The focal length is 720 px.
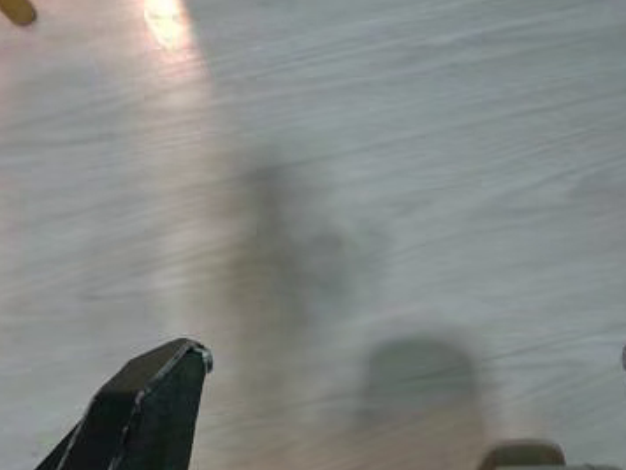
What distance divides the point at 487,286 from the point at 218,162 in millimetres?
235

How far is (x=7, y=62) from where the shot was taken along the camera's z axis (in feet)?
2.063

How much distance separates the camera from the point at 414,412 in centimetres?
51.6

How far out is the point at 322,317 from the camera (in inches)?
21.41

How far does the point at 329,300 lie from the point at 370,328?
38 mm

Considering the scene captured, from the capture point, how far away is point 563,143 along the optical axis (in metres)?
0.564

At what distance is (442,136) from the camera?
0.574 metres

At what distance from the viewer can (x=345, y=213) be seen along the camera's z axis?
56.5cm

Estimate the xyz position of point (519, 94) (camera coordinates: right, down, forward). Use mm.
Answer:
(169, -115, 578)

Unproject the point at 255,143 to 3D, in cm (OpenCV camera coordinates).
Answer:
(-4.5, -7.3, 58.9)

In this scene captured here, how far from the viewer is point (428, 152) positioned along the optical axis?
572 millimetres

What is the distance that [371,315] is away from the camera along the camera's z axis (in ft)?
1.767

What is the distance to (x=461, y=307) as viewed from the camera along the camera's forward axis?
53.5cm

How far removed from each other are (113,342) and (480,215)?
299 mm

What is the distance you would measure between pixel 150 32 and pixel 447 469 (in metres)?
0.425

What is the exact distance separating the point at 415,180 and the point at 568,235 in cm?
12.7

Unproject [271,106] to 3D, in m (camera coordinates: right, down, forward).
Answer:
(-0.033, -0.104, 0.596)

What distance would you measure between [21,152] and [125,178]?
90mm
